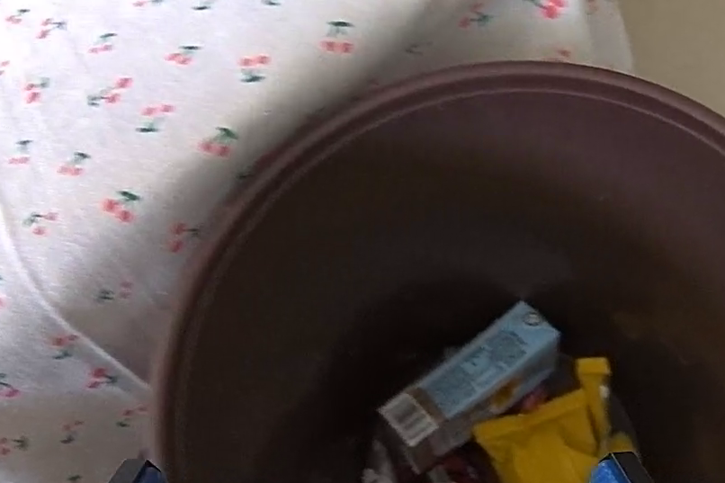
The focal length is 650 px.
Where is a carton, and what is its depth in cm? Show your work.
Location: (473, 386)
Opposite edges: (446, 358), (490, 417)
Size in the image = sqrt((490 - 446)**2 + (417 - 358)**2) = 74 px
Real size ~ 4.8 cm
Depth = focal length * real size / size in the image = 650 * 4.8 / 74 = 42.2 cm
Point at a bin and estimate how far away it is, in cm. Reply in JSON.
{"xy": [293, 305], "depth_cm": 28.6}
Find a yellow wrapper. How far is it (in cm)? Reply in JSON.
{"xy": [550, 467], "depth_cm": 37.4}
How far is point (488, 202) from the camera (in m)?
0.311
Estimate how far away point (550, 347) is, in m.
0.401
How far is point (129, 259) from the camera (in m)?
0.218
